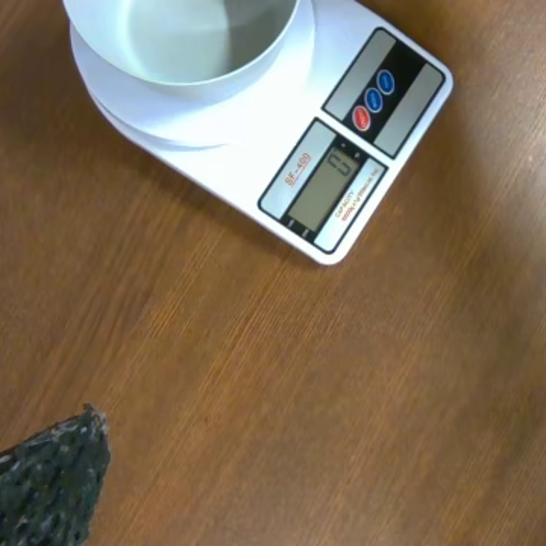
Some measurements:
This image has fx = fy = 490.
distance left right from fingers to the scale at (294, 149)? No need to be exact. 3 centimeters to the left
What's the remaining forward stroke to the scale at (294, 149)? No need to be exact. 23 centimeters
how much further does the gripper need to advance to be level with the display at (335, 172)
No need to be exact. 23 centimeters
